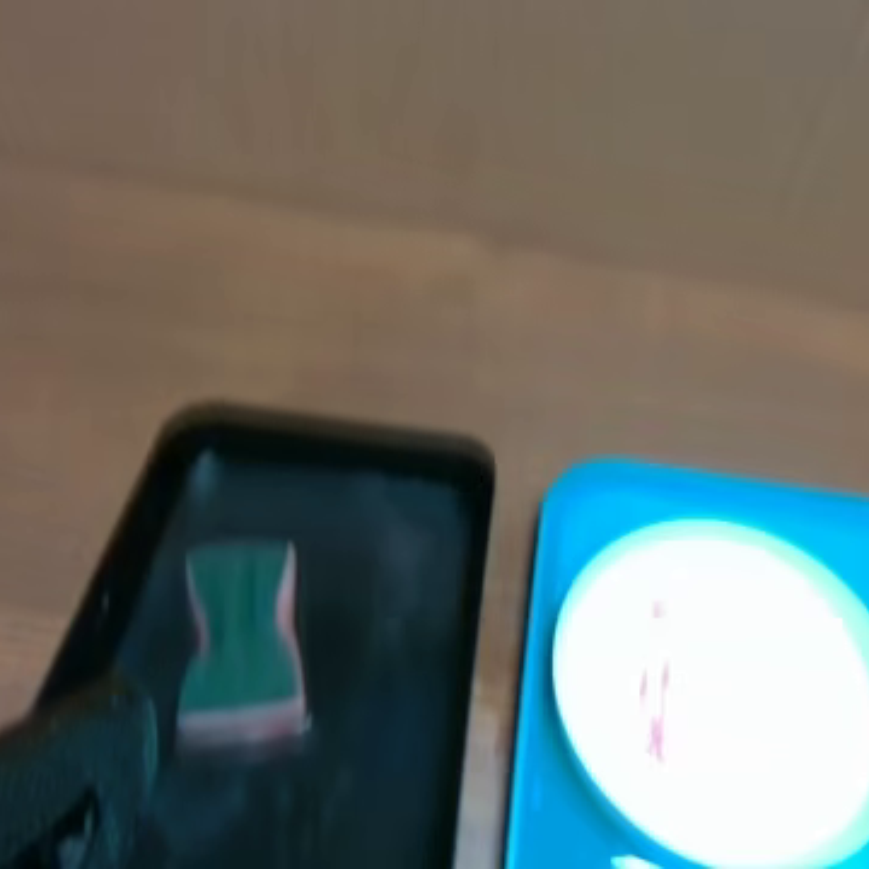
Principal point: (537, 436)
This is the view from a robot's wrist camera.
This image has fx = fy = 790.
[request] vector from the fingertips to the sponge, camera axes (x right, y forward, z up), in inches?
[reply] [-5.3, 10.2, -3.2]
